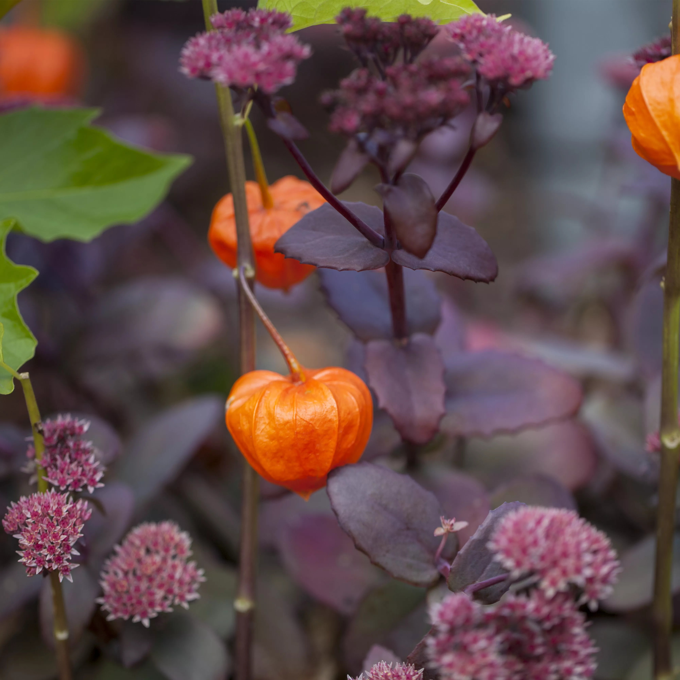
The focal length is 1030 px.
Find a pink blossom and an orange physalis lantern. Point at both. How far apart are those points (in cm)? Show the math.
Pink blossom: pixel (556, 551), depth ≈ 30.6 cm
Orange physalis lantern: pixel (299, 417), depth ≈ 35.9 cm
Offset in the image plane ≈ 8.6 cm
Depth offset = 35.9 - 30.6 = 5.3 cm
Straight-line distance = √(offset in the image plane² + depth offset²) = √(8.6² + 5.3²) = 10.1 cm
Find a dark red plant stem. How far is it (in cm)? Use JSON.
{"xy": [332, 197], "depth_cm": 36.1}
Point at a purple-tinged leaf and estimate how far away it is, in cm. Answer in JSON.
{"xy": [505, 394], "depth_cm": 47.4}
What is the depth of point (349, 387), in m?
0.376
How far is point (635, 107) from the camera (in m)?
0.350
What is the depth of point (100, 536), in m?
0.440
